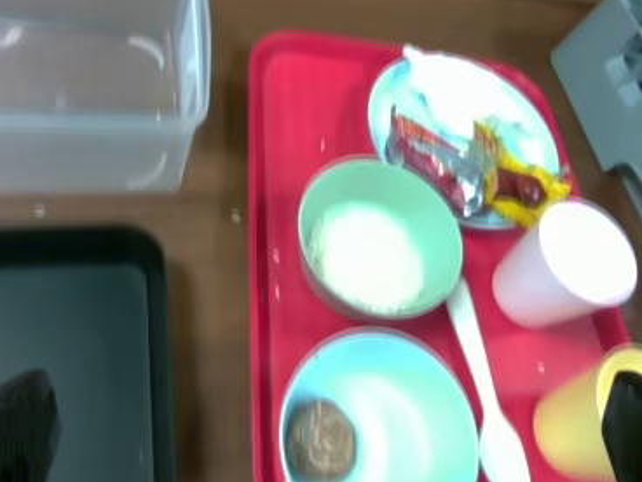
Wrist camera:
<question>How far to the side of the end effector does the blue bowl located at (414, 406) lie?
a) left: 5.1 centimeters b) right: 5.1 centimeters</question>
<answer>b)</answer>
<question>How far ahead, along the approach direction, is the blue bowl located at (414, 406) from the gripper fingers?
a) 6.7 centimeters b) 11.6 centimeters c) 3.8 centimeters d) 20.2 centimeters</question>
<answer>d)</answer>
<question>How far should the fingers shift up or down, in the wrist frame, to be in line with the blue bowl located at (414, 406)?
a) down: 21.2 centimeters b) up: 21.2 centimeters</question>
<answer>a)</answer>
